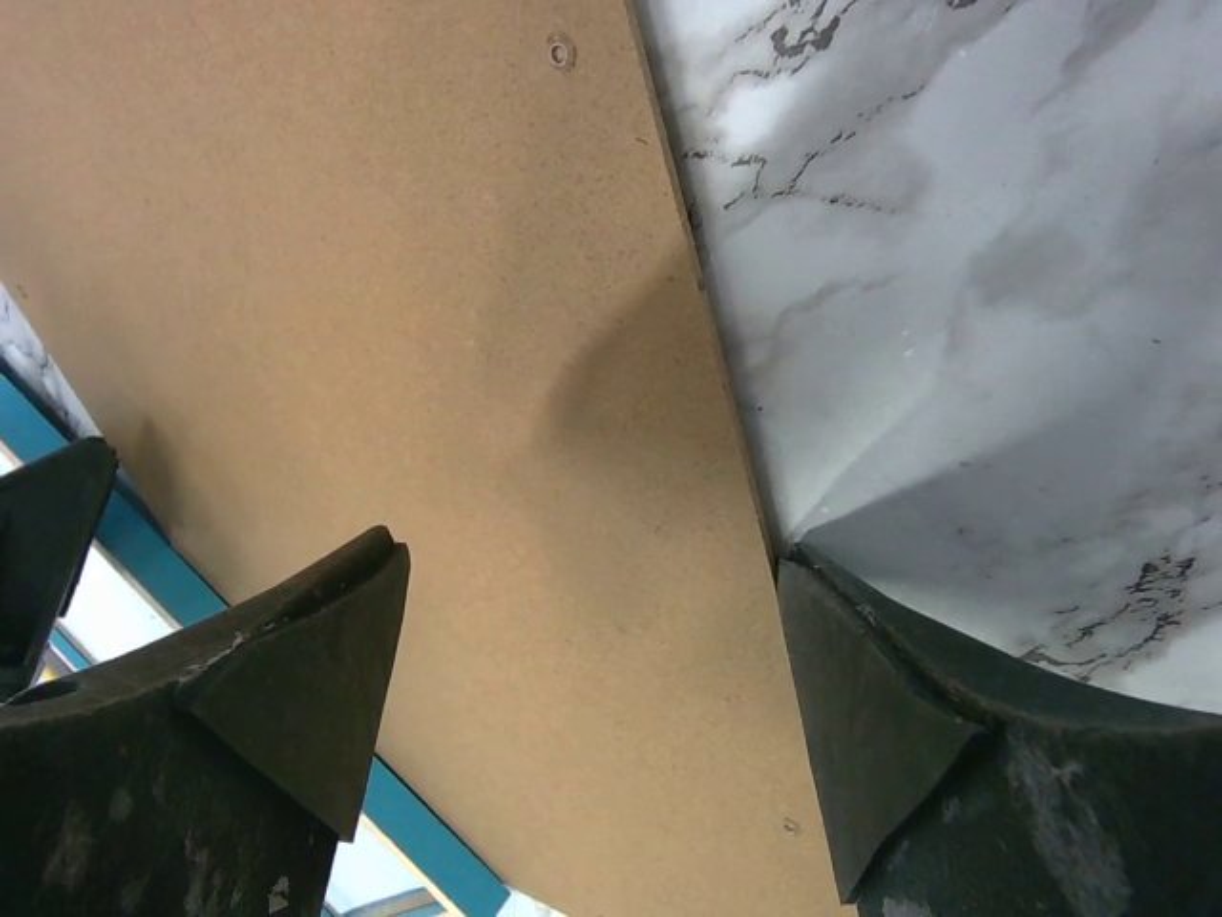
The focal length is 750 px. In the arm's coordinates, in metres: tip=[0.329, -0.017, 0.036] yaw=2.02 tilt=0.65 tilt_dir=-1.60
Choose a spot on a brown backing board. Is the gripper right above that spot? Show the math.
Brown backing board: pixel (350, 258)
Spot straight below the gripper: (636, 516)
Gap right in the picture ≈ -0.076 m
Gap up in the picture ≈ 0.045 m
Picture right, in the arm's axes = (cos(yaw), sin(yaw)) = (cos(2.02), sin(2.02)) = (-0.434, 0.901)
Picture up, in the arm's axes = (-sin(yaw), cos(yaw)) = (-0.901, -0.434)
Move = gap right × picture right + gap up × picture up = -0.076 × (-0.434, 0.901) + 0.045 × (-0.901, -0.434) = (-0.008, -0.088) m
Goal = tip + move = (0.329, -0.017) + (-0.008, -0.088) = (0.321, -0.105) m
Distance to move = √((-0.008)² + (-0.088)²) = 0.088 m
Lined up (within 0.02 m)? 0.088 ≥ 0.02, so no
